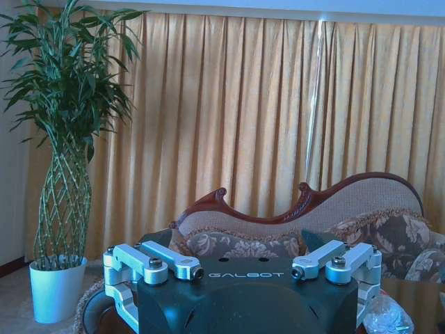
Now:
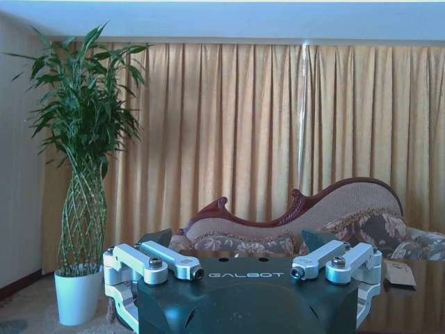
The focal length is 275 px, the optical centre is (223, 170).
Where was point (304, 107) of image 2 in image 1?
[316, 92]
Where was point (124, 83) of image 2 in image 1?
[117, 56]
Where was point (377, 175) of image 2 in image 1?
[393, 171]
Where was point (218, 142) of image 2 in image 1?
[219, 127]
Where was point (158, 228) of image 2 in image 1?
[152, 219]
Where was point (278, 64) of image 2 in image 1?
[290, 42]
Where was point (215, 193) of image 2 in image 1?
[214, 183]
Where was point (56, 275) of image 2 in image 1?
[31, 268]
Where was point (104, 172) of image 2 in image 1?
[90, 154]
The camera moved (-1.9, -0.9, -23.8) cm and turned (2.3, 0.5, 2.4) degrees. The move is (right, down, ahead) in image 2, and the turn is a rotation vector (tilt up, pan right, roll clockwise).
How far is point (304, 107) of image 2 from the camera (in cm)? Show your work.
In image 1: (316, 92)
Lens distortion: small
Corrected for the turn = (316, 92) rotated by (-2.3, -0.5, -2.4) degrees = (309, 100)
Parallax in y = 100 - 107 = -7 px, too small to triangulate
Depth by eye: about 263.2 cm
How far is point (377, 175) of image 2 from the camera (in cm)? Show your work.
In image 1: (393, 171)
Lens distortion: small
Corrected for the turn = (393, 171) rotated by (-2.3, -0.5, -2.4) degrees = (390, 175)
Parallax in x = 390 - 377 = 13 px
Pixels from centre = 390 - 223 = 167 px
Depth = (focal length * move right - pixels from centre * move ahead) / parallax = (275 * (-1.9) - 167 * (-23.8)) / 13 = (-522.5 - (-3974.6)) / 13 = 3452.1 / 13 = 265.5 cm
